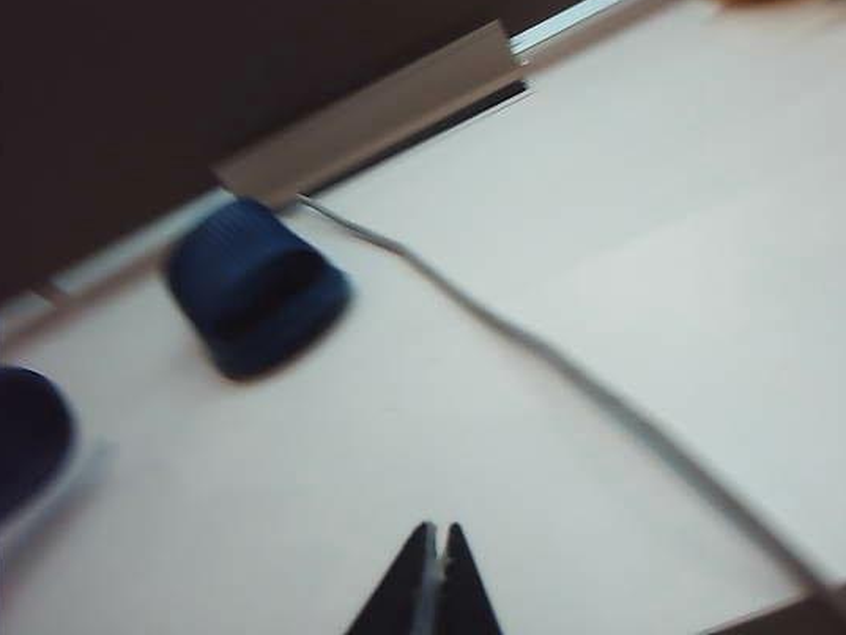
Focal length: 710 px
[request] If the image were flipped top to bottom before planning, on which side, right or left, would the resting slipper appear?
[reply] Left
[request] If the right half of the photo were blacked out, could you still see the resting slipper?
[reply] Yes
